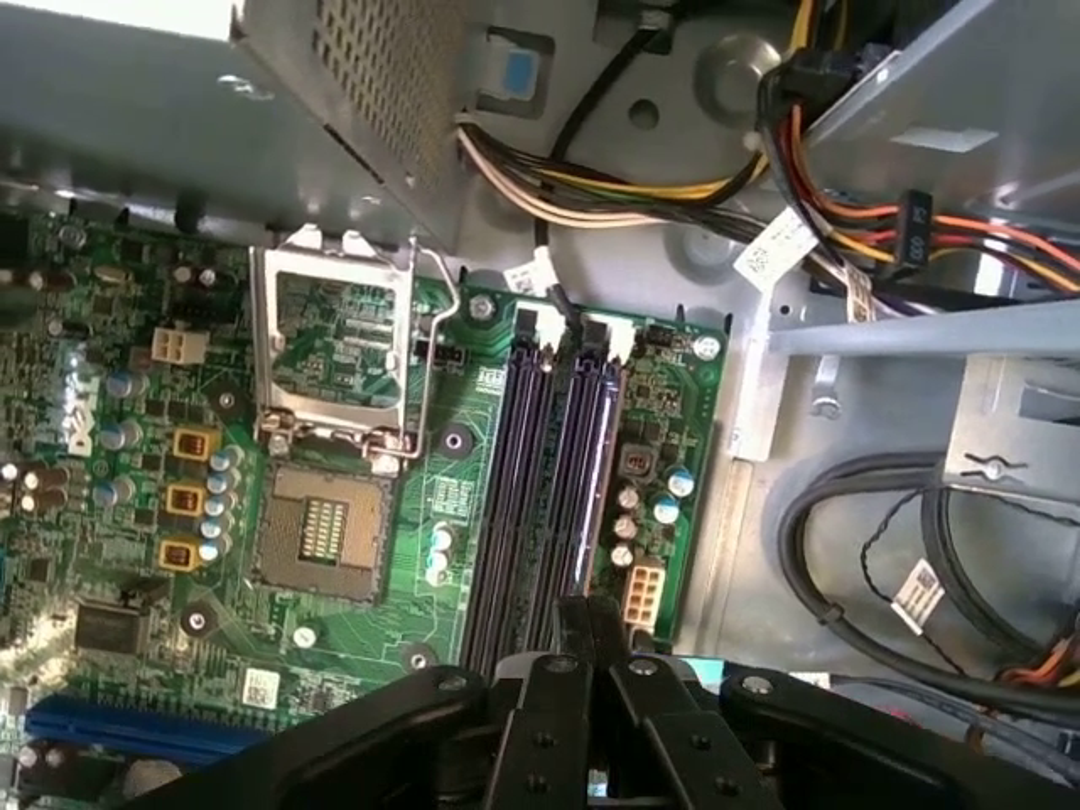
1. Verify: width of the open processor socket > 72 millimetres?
no
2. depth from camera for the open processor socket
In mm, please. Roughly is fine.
Somewhere near 218 millimetres.
